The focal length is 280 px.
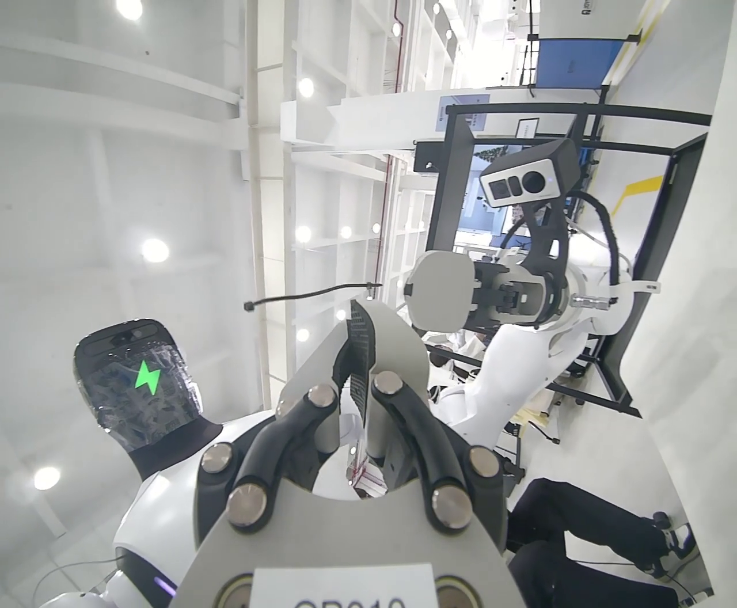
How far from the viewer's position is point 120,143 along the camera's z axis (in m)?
2.336

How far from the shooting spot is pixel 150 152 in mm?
2534

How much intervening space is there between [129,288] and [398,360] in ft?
11.125

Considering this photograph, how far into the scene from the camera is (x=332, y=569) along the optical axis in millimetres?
48

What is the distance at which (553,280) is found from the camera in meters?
0.240

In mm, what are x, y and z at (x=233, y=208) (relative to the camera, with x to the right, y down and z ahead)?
(-1450, -1150, 3305)

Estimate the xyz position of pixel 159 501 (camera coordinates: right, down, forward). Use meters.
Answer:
(-0.228, 0.229, 0.323)

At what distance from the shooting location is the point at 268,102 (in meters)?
2.930

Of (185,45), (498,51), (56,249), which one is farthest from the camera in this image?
(498,51)

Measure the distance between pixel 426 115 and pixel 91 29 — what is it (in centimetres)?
300.7

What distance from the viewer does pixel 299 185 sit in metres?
3.514

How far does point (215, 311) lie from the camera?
11.228ft

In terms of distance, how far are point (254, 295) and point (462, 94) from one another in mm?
3430

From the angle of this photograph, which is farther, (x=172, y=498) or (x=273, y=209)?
(x=273, y=209)

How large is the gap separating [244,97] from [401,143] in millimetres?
1822

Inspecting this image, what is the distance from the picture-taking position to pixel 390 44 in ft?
13.432

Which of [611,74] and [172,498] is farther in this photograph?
[611,74]

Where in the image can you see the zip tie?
(298,297)
